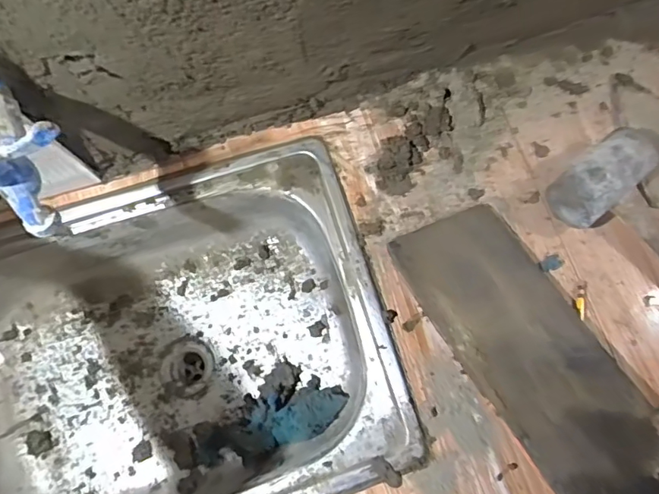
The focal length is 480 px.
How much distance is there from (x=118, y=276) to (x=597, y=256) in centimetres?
62.2

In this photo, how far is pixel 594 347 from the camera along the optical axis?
0.47m

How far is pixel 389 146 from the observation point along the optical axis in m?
0.58

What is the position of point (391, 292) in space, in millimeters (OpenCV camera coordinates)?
(71, 51, 540)

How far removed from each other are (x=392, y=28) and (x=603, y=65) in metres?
0.29

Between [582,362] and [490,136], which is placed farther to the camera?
[490,136]

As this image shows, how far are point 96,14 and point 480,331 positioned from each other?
0.42 meters

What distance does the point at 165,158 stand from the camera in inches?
24.17

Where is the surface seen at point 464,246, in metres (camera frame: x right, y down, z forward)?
(0.145, -0.001, 0.508)

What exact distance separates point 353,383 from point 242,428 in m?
0.15

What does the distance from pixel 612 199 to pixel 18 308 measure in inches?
29.85

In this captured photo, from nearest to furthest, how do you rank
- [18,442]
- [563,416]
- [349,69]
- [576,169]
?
[563,416], [576,169], [349,69], [18,442]

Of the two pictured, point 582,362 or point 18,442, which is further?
point 18,442

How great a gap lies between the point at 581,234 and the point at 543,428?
0.24 m

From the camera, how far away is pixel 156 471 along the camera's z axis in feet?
2.11

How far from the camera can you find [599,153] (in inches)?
19.33

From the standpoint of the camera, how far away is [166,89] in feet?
1.71

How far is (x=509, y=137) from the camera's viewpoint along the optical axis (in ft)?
1.90

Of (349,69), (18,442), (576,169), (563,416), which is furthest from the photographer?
(18,442)

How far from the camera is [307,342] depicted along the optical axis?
26.07 inches

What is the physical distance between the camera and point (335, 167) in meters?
0.59

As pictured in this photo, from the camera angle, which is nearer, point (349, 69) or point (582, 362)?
point (582, 362)

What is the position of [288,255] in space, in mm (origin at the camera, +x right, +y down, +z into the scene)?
(-55, 12, 689)
